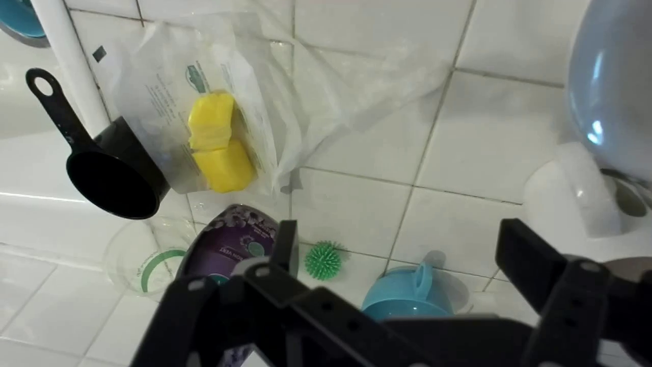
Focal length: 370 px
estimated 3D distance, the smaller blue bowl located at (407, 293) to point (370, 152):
152 millimetres
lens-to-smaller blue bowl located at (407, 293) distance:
368 millimetres
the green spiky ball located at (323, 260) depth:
384 millimetres
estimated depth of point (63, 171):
428 millimetres
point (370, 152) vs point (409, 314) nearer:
point (370, 152)
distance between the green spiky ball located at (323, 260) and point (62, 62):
286 millimetres
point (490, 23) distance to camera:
231 millimetres
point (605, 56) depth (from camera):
211 millimetres
